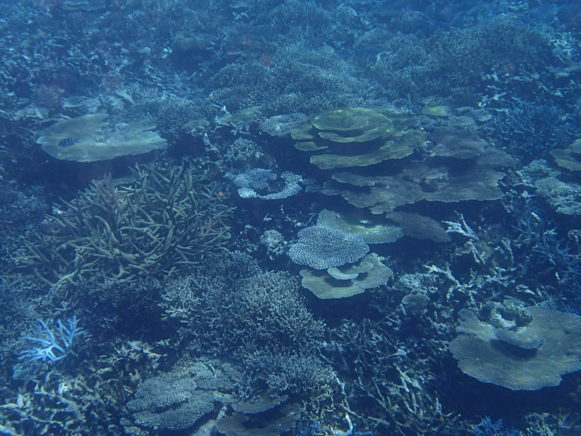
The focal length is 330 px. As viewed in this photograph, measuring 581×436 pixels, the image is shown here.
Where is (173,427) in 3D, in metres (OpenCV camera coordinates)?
(-1.12, 2.00, 3.19)

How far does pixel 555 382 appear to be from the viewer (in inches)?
119

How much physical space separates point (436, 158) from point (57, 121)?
328 inches

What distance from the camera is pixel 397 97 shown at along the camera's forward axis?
875cm

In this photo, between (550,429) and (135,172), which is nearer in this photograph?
(550,429)

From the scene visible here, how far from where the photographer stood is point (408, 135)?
560 cm

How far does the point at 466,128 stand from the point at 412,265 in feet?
11.9

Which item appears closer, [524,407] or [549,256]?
[524,407]

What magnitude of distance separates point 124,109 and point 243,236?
6316mm

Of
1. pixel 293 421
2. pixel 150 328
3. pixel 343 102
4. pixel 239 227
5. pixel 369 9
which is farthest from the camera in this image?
pixel 369 9

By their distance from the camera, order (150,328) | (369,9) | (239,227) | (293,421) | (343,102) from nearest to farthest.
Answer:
(293,421) → (150,328) → (239,227) → (343,102) → (369,9)

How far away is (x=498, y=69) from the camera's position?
9013 millimetres

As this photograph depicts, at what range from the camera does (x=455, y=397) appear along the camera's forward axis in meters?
3.42

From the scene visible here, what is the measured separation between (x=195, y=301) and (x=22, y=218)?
4.03m

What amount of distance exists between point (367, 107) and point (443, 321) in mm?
4625

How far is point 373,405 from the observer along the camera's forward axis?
3510 mm

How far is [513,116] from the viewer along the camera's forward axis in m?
7.17

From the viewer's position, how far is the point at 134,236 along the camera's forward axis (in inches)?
188

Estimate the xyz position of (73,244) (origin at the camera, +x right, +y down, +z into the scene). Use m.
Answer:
(-3.24, 0.40, 4.92)

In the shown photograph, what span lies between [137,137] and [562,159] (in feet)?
25.2

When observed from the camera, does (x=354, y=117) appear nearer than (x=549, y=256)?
No

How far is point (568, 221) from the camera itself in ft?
15.9

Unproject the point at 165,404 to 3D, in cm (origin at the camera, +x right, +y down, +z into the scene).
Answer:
(-125, 186, 333)
